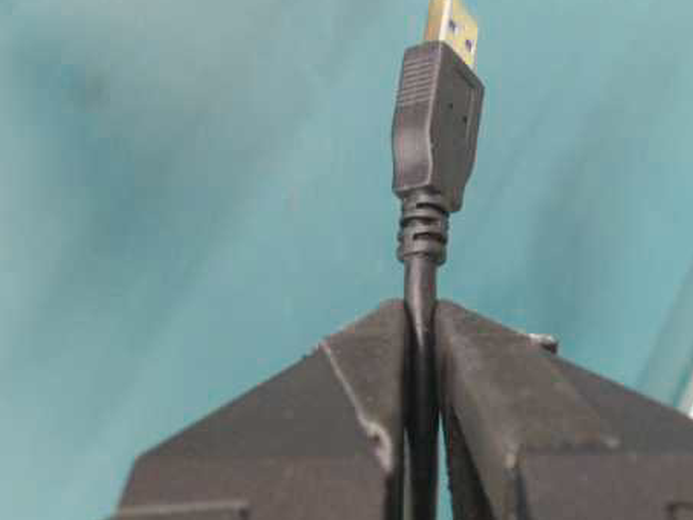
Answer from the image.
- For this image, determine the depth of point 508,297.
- 23 centimeters
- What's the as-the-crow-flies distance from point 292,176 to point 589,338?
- 8 centimeters
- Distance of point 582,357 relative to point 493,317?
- 2 centimeters
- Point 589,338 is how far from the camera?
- 23 centimeters
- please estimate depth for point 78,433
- 21 centimeters
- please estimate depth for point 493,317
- 23 centimeters
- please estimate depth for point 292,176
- 23 centimeters
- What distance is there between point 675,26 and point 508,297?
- 9 centimeters
